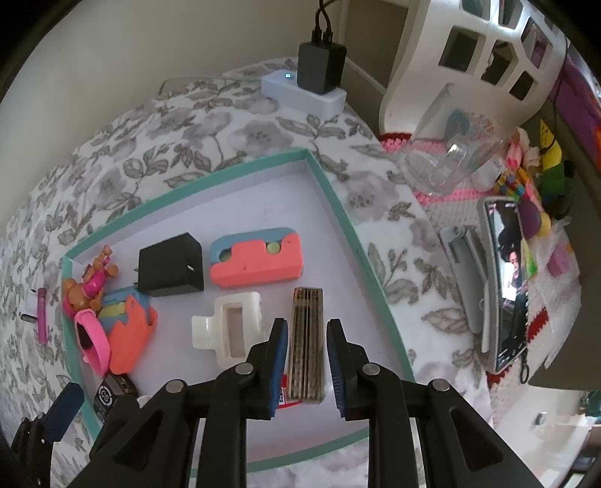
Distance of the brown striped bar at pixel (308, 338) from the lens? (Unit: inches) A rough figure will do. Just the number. 5
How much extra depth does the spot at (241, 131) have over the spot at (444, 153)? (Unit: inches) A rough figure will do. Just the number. 3
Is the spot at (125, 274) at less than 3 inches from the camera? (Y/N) N
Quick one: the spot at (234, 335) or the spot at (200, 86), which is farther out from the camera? spot at (200, 86)
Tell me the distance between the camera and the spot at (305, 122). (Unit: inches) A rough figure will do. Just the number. 10
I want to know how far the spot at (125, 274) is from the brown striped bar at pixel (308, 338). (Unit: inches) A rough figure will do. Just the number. 8
